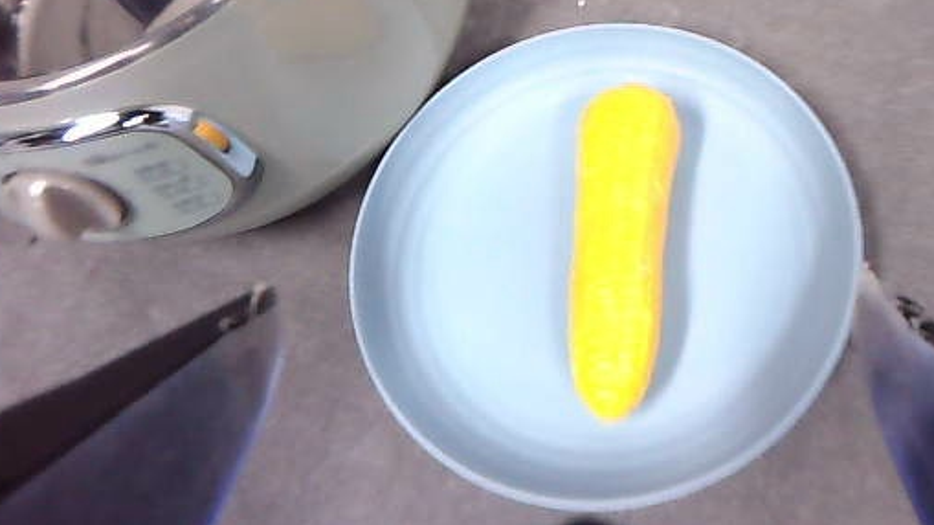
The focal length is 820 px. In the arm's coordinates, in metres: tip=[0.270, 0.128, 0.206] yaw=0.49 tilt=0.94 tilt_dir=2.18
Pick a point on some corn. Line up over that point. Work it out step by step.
Corn: at (626, 156)
Spot straight below the gripper: (653, 498)
Error right in the image: about -0.002 m
Error up in the image: about 0.117 m
Image right, in the arm's axes = (cos(yaw), sin(yaw)) = (cos(0.49), sin(0.49)) = (0.882, 0.471)
Image up, in the arm's axes = (-sin(yaw), cos(yaw)) = (-0.471, 0.882)
Move = error right * image right + error up * image up = -0.002 * (0.882, 0.471) + 0.117 * (-0.471, 0.882) = (-0.057, 0.102) m
New position = tip + move = (0.270, 0.128) + (-0.057, 0.102) = (0.213, 0.230) m
Length of the move = sqrt((-0.057)^2 + 0.102^2) = 0.117 m
Lined up already (within 0.02 m)? 0.117 >= 0.02, so no
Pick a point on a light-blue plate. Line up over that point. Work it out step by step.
Light-blue plate: at (463, 226)
Spot straight below the gripper: (653, 498)
Error right in the image: about -0.077 m
Error up in the image: about 0.111 m
Image right, in the arm's axes = (cos(yaw), sin(yaw)) = (cos(0.49), sin(0.49)) = (0.882, 0.471)
Image up, in the arm's axes = (-sin(yaw), cos(yaw)) = (-0.471, 0.882)
Move = error right * image right + error up * image up = -0.077 * (0.882, 0.471) + 0.111 * (-0.471, 0.882) = (-0.120, 0.062) m
New position = tip + move = (0.270, 0.128) + (-0.120, 0.062) = (0.150, 0.190) m
Length of the move = sqrt((-0.120)^2 + 0.062^2) = 0.135 m
Lined up already (within 0.02 m)? 0.135 >= 0.02, so no
